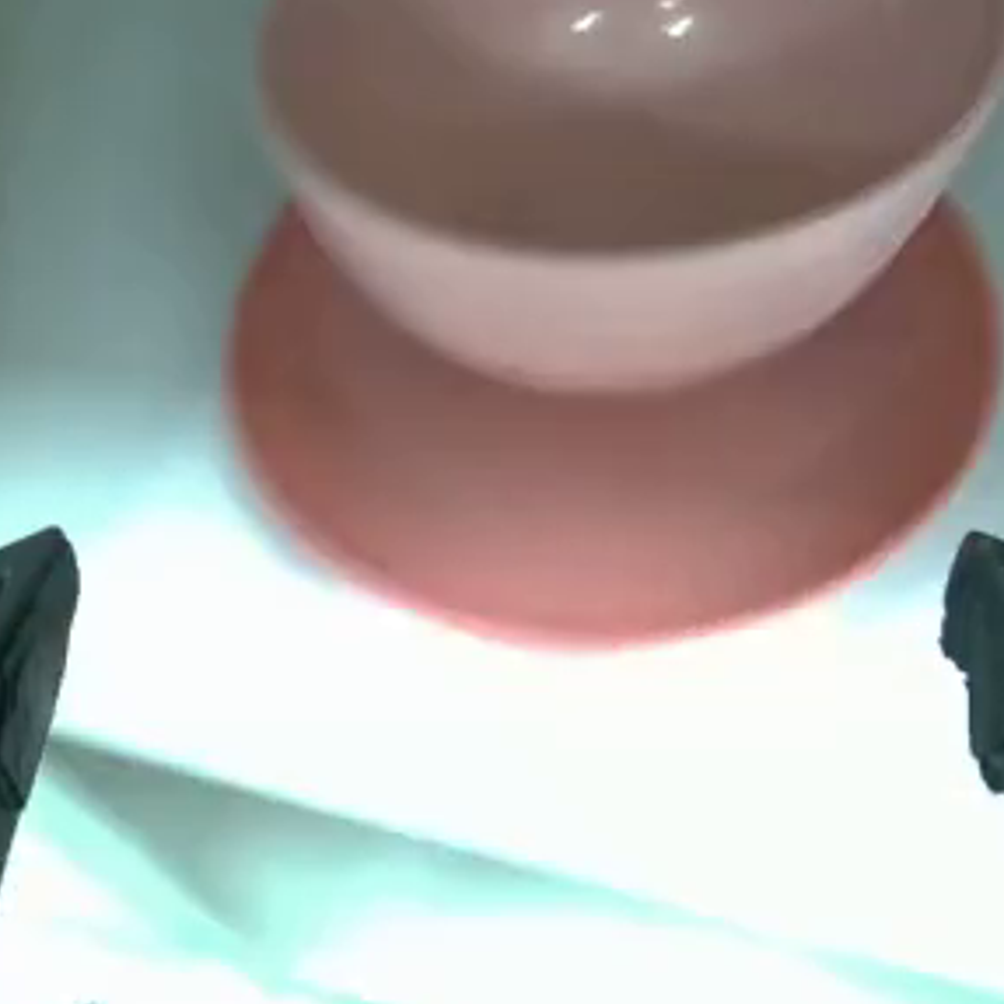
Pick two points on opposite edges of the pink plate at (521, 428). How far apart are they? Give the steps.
Real size ≈ 14.8 cm
Edges: (239, 432), (985, 424)
Size in pixels = √((985 - 239)² + (432 - 424)²) = 746 px
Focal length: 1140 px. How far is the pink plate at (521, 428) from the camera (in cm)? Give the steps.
Distance from the camera = focal length · real size / size in pixels = 1140 · 14.8 / 746 = 22.6 cm
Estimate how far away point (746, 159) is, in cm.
25.1
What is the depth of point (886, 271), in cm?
22.6
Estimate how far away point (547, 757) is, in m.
0.215
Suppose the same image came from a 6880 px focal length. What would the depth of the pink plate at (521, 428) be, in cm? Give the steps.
Distance from the camera = focal length · real size / size in pixels = 6880 · 14.8 / 746 = 136.5 cm
